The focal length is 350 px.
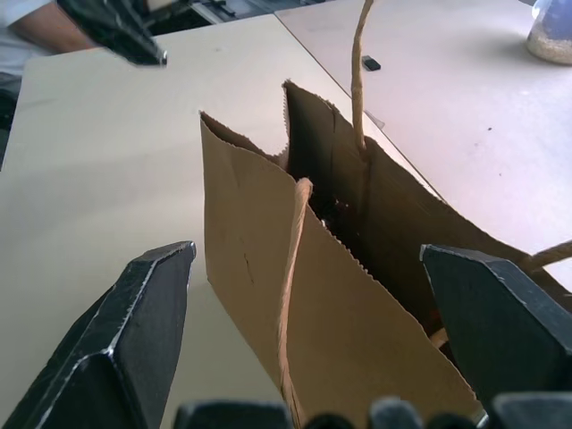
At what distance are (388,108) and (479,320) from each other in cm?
36.2

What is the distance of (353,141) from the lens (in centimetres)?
15.7

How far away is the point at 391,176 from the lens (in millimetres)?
148

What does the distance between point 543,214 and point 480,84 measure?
0.207m

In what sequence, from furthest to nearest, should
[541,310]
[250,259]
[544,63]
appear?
[544,63], [250,259], [541,310]

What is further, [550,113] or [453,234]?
[550,113]

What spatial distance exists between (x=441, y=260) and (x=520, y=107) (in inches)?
15.70

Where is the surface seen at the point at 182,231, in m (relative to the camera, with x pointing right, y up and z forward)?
(-0.080, -0.013, 0.286)

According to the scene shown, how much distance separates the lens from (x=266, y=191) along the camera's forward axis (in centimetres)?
12.9

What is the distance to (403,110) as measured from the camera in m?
0.397

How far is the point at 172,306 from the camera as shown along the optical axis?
0.267 feet

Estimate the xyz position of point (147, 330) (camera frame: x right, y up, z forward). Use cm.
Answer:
(-2.6, -2.2, 6.7)

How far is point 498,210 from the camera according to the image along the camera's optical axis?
0.983 feet

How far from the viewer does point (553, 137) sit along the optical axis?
1.173 feet

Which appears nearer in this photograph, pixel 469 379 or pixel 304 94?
pixel 469 379

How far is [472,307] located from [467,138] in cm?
33.7

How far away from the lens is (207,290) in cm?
25.0

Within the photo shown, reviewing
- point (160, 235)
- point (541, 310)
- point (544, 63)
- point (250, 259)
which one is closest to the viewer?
point (541, 310)

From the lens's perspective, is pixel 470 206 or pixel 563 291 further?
pixel 470 206

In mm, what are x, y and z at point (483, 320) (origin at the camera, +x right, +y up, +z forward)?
(44, -23, 75)

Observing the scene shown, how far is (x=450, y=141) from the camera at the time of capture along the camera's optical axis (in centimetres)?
36.1

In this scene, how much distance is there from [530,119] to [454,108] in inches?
3.09

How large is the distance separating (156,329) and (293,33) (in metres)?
0.545
